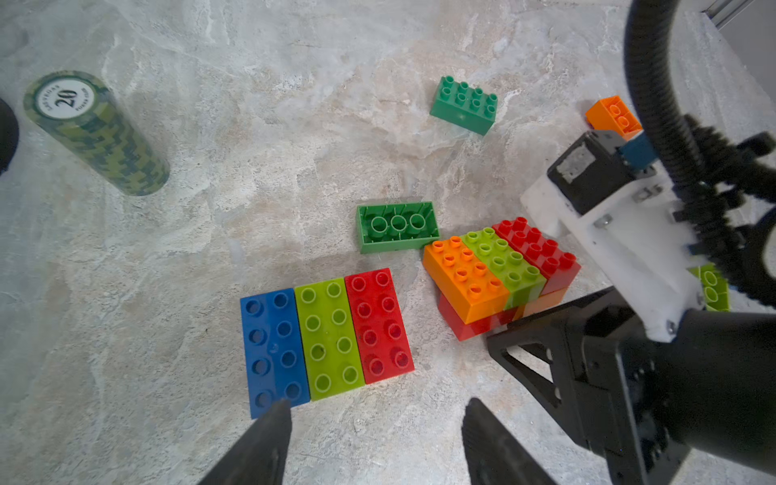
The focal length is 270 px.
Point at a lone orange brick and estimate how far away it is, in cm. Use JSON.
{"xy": [613, 114], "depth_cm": 29.7}
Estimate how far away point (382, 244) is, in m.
0.206
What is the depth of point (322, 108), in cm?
26.1
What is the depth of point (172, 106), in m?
0.234
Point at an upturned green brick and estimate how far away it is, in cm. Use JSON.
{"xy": [397, 227], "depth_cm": 22.1}
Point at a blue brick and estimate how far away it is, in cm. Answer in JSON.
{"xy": [273, 348], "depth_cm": 15.2}
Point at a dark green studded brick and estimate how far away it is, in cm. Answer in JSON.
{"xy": [464, 104], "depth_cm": 26.9}
